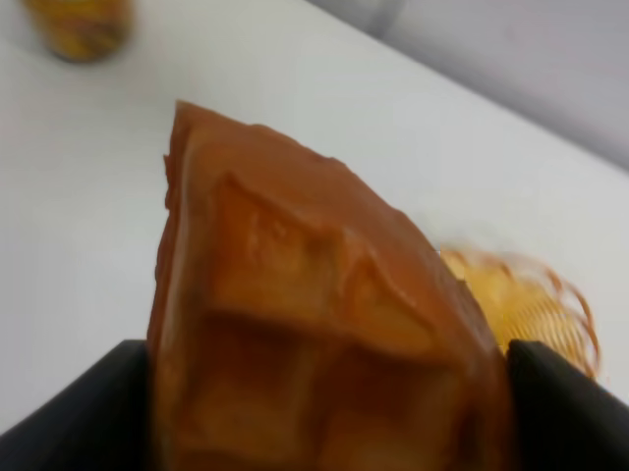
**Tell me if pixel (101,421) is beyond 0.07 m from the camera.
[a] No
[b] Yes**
[b]

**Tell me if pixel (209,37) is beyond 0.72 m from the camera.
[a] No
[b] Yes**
[a]

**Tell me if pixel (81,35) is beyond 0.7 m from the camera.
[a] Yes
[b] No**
[b]

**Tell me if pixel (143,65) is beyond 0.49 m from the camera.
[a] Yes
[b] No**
[b]

